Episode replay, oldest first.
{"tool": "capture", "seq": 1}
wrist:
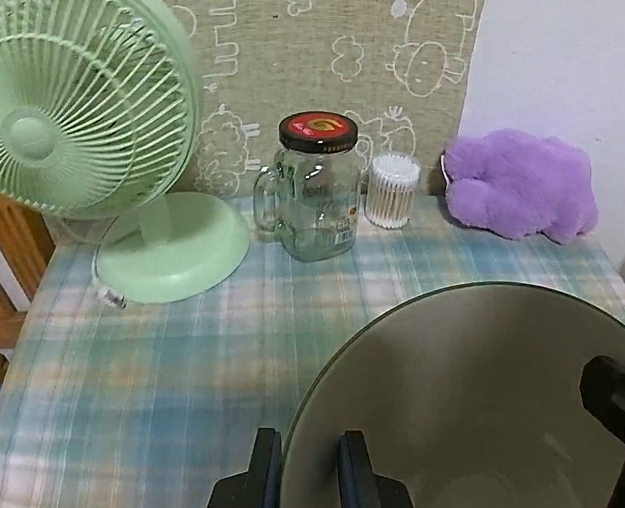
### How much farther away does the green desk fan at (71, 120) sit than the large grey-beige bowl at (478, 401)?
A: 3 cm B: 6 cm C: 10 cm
C

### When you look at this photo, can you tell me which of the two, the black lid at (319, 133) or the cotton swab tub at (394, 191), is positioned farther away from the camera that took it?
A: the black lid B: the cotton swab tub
B

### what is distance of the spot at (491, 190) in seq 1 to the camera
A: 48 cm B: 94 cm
A

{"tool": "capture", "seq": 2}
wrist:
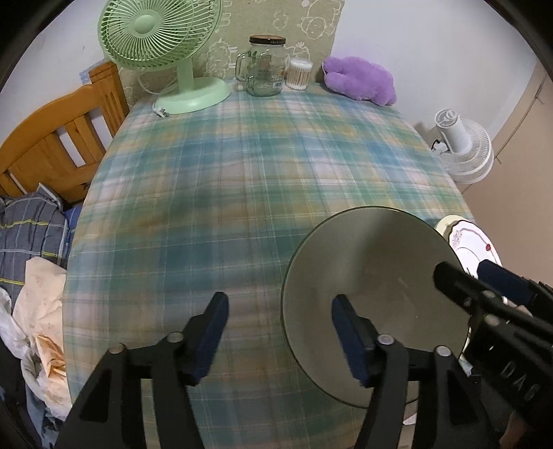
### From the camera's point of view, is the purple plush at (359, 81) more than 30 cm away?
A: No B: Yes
B

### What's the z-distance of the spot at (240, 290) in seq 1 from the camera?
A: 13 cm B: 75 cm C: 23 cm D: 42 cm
D

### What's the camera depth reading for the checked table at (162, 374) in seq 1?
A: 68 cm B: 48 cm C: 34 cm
C

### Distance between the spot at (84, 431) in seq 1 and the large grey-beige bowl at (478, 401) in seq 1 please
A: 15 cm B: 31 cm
B

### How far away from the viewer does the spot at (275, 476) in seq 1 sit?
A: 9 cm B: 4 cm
A

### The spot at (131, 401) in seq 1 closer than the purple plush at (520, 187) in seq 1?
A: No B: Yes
B

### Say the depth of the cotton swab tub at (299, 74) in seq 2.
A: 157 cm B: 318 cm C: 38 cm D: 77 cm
C

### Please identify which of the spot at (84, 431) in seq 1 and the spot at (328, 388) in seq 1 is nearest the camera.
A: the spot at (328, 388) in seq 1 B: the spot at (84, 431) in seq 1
A

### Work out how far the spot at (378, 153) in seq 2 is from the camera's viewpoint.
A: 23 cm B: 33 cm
B

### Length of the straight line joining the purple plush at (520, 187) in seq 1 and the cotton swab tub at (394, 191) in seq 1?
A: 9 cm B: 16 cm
B

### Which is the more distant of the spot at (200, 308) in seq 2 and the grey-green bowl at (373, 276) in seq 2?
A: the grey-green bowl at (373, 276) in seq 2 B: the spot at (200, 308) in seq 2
B

